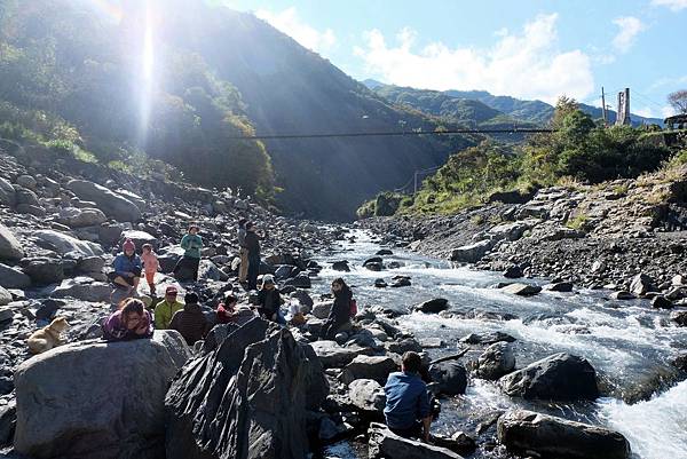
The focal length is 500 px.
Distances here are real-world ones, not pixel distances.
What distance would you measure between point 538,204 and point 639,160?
37.3 ft

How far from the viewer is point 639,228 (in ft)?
80.0

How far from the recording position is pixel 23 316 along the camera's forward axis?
31.9 feet

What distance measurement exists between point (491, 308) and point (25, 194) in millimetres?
16847

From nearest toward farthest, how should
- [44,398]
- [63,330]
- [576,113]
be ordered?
[44,398] < [63,330] < [576,113]

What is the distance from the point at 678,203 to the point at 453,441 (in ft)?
76.8

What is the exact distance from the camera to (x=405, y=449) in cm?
628

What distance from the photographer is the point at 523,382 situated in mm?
9289

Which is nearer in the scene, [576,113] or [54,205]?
[54,205]

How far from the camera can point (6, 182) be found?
1770 centimetres

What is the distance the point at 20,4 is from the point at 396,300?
4624 centimetres

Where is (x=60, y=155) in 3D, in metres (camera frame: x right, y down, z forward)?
(-14.37, -3.78, 25.31)

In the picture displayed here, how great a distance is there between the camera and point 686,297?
56.5 ft

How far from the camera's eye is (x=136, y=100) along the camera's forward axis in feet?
136

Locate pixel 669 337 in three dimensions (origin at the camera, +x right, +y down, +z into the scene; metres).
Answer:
(8.62, 2.85, 13.21)

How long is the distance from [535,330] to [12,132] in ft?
84.5

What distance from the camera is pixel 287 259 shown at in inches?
918

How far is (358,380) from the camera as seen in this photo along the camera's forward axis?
8.69m

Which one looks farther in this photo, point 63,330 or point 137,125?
point 137,125

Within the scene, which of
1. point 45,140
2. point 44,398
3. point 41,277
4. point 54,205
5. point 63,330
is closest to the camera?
point 44,398

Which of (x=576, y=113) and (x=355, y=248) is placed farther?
(x=576, y=113)

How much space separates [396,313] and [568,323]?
5.06m

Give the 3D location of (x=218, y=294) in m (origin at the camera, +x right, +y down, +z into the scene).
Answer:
(-3.67, 1.91, 14.59)
